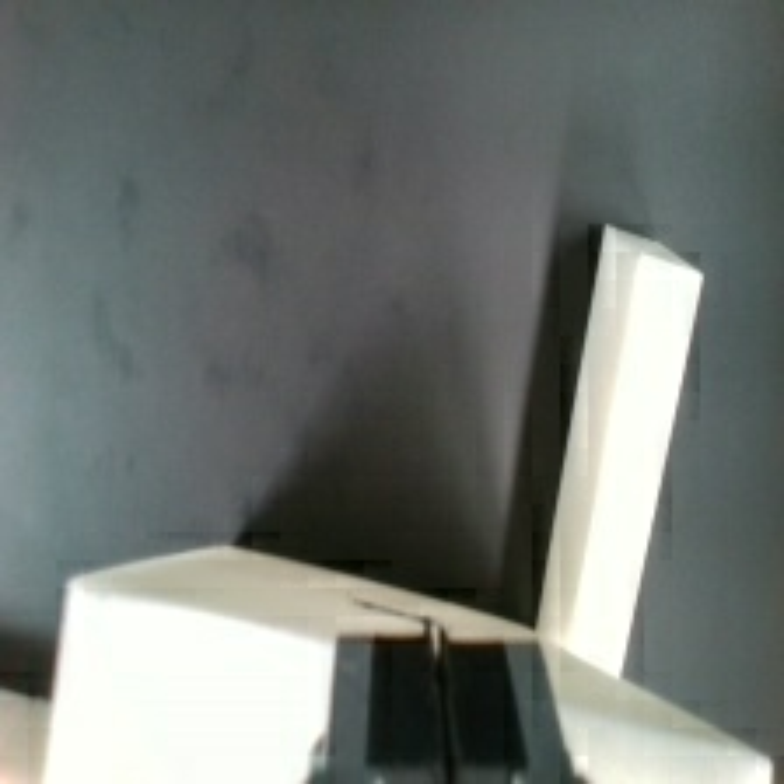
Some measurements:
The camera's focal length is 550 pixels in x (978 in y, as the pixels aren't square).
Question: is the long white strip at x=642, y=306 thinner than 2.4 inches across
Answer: Yes

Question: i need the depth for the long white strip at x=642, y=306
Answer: 17.6 centimeters

